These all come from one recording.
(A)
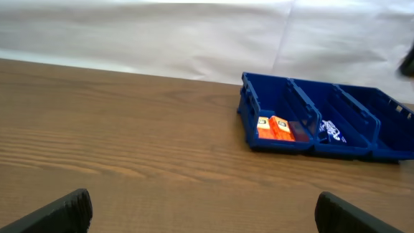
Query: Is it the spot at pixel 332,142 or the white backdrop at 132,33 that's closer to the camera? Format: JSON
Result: {"result": "spot at pixel 332,142"}
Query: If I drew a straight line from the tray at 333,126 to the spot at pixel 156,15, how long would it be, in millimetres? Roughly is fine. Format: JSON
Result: {"result_mm": 441}
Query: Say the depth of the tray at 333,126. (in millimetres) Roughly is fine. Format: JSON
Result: {"result_mm": 433}
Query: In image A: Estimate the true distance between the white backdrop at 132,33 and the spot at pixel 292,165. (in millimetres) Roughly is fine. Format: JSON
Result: {"result_mm": 452}
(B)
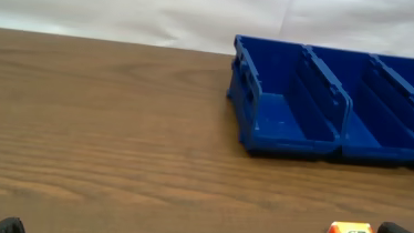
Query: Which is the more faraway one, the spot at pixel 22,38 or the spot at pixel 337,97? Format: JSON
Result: {"result": "spot at pixel 22,38"}
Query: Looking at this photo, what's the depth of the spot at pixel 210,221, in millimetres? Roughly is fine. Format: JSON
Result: {"result_mm": 313}
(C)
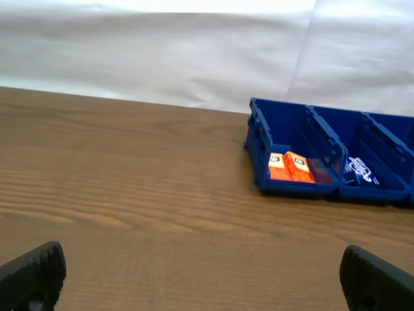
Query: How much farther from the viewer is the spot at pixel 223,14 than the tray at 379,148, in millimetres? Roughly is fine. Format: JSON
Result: {"result_mm": 83}
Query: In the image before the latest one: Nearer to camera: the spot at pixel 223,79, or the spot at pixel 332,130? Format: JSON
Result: {"result": "spot at pixel 332,130"}
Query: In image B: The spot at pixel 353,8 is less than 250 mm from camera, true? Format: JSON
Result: {"result": false}
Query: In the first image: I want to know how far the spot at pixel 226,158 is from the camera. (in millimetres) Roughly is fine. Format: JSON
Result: {"result_mm": 369}
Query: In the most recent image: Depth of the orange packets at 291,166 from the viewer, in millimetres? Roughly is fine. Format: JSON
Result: {"result_mm": 412}
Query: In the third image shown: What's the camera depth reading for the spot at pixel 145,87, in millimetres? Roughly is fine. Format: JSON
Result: {"result_mm": 585}
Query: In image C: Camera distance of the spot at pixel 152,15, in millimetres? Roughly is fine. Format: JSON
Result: {"result_mm": 518}
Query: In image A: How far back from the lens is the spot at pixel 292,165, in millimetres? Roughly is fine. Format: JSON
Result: {"result_mm": 378}
